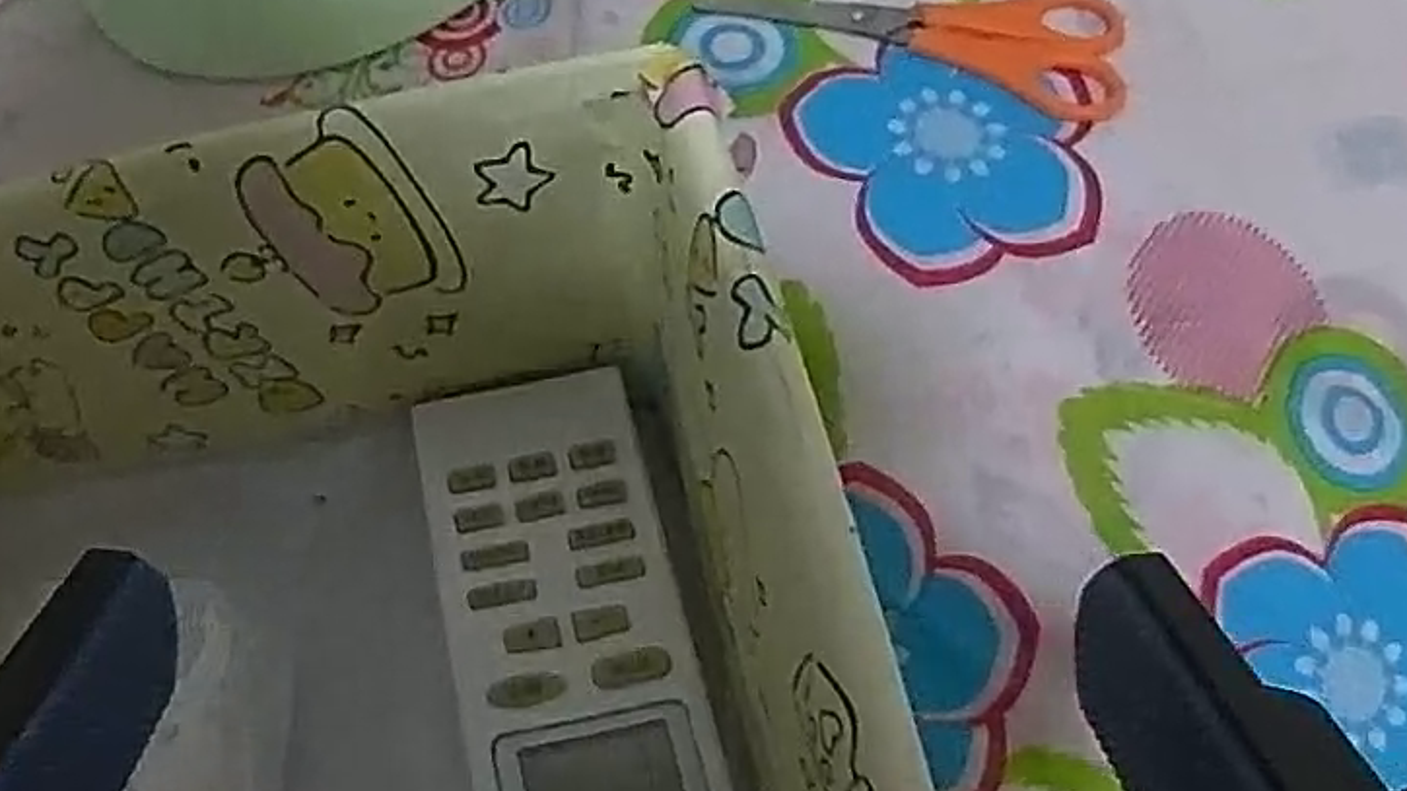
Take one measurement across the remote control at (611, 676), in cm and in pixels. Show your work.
Actual span: about 4.3 cm
Opposite edges: (461, 707), (699, 658)
Span in pixels = sqrt((699 - 461)^2 + (707 - 658)^2) = 243 px
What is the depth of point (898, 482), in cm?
24.9
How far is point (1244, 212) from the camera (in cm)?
28.2
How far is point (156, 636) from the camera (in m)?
0.106
